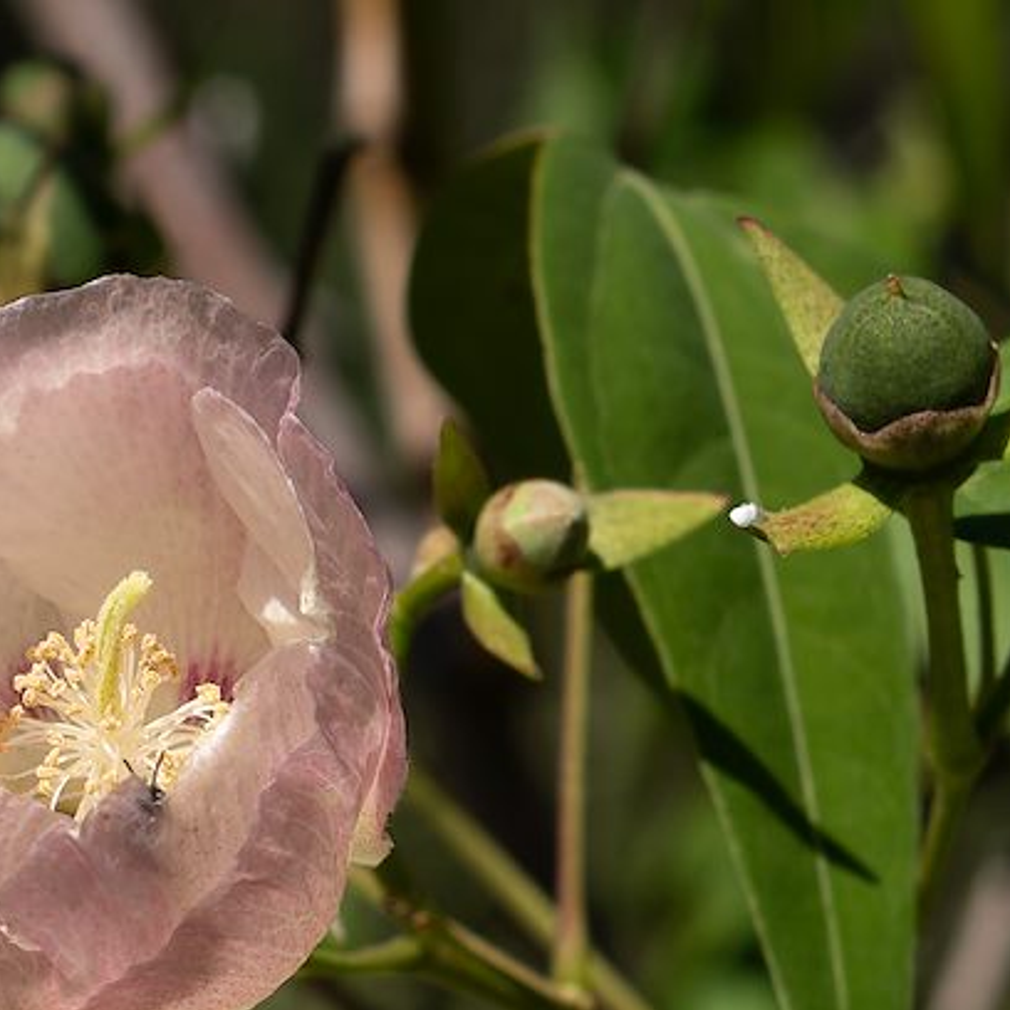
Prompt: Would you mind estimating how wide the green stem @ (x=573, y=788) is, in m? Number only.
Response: 0.002

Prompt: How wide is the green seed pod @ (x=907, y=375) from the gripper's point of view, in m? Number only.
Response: 0.012

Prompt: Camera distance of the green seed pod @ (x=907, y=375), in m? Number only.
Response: 0.243

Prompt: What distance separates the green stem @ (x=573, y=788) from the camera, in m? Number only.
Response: 0.308

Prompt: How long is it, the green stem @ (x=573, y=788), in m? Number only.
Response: 0.033

